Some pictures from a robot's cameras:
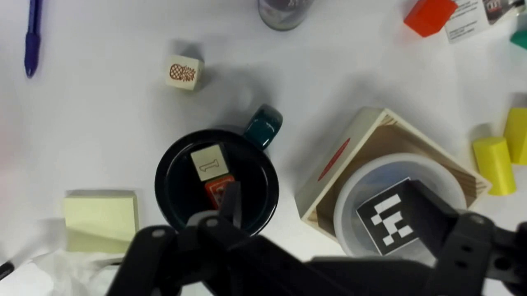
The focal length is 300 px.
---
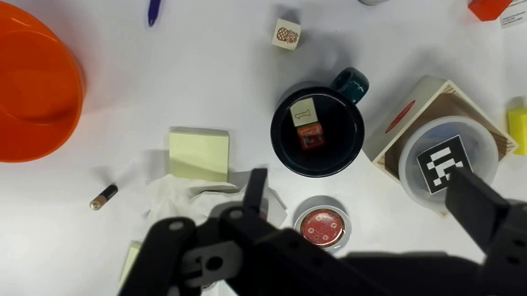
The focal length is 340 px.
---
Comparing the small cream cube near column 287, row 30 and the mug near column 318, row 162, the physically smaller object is the small cream cube.
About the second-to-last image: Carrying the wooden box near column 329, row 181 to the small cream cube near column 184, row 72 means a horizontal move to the left in the frame.
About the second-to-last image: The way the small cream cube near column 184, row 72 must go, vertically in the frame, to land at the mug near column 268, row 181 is down.
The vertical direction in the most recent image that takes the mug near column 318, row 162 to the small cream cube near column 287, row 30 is up.
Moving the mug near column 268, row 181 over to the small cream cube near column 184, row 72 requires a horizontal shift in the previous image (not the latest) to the left.
